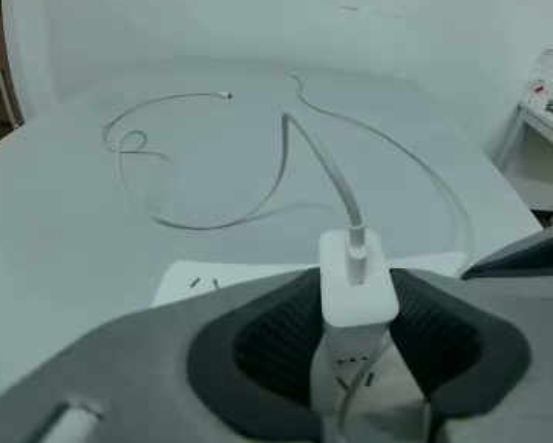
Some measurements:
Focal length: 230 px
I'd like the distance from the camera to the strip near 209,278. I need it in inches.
about 6.0 inches
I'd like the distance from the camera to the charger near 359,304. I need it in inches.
about 3.7 inches
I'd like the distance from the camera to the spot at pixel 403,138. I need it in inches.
about 12.7 inches
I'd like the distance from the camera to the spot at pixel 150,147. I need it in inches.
about 12.7 inches
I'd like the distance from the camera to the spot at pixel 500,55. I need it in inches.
about 18.4 inches
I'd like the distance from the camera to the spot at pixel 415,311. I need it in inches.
about 3.0 inches
